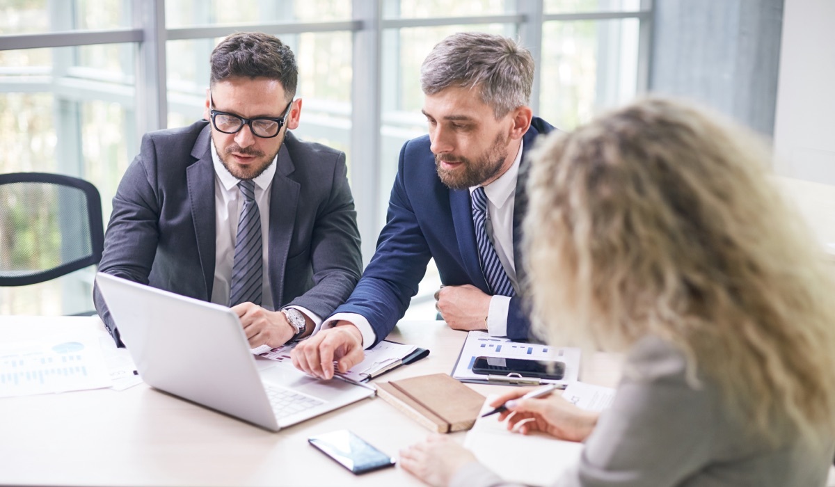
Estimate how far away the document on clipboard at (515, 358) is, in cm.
190.7
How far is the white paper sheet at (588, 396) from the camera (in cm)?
167.2
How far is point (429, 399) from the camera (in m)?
1.644
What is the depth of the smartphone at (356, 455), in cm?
144.0
